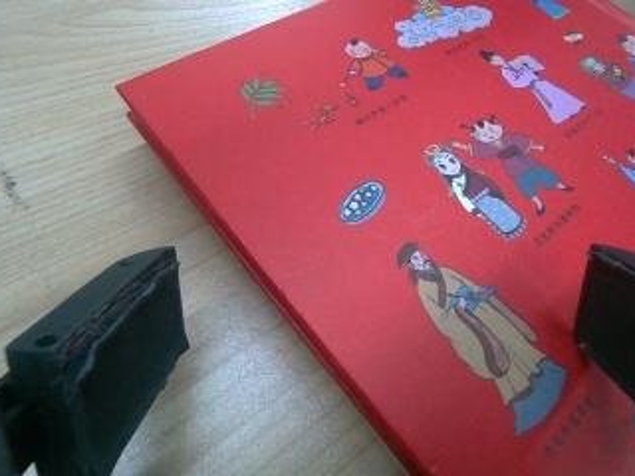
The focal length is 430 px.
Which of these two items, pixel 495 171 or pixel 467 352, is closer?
pixel 467 352

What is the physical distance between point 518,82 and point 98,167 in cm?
13.3

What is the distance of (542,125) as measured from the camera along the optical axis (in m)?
0.122

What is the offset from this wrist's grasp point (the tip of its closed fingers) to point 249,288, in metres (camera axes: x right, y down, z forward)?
(-0.032, 0.006, 0.006)

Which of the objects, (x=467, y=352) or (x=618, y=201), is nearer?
(x=467, y=352)

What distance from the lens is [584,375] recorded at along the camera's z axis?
0.278 ft

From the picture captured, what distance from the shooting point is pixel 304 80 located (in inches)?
4.74

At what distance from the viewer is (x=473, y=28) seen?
0.487 feet

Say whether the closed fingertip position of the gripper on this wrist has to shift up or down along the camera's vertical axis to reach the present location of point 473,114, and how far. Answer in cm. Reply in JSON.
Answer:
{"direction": "up", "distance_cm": 4.3}

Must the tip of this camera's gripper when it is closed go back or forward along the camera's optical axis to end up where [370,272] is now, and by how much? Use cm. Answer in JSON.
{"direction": "back", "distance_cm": 2.2}

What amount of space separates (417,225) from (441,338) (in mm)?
26

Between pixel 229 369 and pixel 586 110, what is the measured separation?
5.07 inches

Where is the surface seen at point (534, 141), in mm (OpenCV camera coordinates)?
(60, -27, 117)

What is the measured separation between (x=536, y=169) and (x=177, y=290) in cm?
9.3

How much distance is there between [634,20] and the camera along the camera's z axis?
0.164 m

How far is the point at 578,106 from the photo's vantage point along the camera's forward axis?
0.130 metres

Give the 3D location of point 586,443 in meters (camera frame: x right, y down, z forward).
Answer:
(0.051, 0.039, 0.079)

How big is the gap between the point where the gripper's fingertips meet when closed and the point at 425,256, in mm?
22

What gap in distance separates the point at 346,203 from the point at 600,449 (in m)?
0.070

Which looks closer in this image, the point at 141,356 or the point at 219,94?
the point at 141,356

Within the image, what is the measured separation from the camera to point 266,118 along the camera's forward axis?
0.359 feet

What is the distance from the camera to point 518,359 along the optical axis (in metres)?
0.085

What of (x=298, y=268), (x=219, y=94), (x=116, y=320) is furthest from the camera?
(x=219, y=94)

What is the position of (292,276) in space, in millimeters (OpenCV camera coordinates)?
(-5, 8, 90)

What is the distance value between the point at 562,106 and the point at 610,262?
2.86 inches

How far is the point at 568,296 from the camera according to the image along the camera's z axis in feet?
0.305

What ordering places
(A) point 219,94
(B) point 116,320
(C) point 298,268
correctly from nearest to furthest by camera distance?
(B) point 116,320 → (C) point 298,268 → (A) point 219,94
